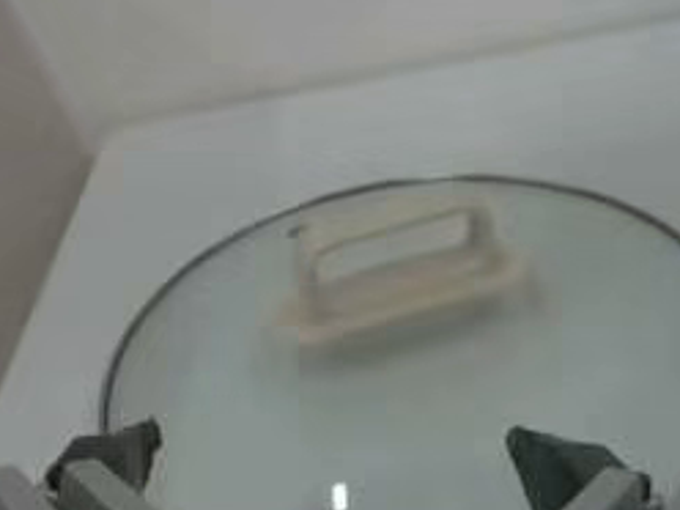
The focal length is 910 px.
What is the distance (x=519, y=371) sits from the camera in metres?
0.39

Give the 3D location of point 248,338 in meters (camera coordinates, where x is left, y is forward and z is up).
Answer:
(0.044, 0.433, -0.040)

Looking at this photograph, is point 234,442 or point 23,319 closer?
point 234,442

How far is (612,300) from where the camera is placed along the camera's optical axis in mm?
412

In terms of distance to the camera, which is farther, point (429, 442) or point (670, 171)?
point (670, 171)

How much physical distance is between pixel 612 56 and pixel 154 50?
32.8 centimetres

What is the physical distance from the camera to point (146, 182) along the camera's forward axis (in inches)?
23.55

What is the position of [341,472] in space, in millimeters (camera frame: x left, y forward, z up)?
(0, 356, -85)

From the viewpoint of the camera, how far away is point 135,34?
25.71 inches

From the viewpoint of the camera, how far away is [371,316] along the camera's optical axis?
0.39 m

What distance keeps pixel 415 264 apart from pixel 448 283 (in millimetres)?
17

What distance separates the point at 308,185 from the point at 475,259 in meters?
0.18

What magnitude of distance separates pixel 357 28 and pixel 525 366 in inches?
13.83

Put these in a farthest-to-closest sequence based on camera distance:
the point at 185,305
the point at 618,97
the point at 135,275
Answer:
1. the point at 618,97
2. the point at 135,275
3. the point at 185,305

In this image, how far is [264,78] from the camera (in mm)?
677

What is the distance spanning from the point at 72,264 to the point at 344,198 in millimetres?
164

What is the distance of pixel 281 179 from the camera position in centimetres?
56.3

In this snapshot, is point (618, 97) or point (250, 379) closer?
point (250, 379)

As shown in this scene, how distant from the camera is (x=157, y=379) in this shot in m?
0.42

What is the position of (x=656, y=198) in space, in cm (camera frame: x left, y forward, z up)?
(-16.4, 47.3, 2.9)

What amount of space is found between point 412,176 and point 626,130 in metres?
0.13

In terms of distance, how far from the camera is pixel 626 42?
0.64 m

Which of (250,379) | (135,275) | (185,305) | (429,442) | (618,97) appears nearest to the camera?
(429,442)
